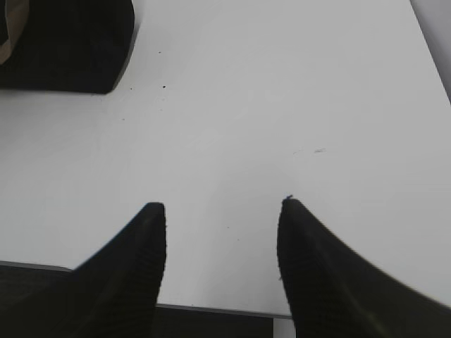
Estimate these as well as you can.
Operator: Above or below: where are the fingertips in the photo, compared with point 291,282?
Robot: above
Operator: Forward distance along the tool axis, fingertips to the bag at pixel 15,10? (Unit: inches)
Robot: 10.6
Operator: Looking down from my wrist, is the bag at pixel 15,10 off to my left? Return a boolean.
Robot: true
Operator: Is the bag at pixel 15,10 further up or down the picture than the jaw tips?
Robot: up
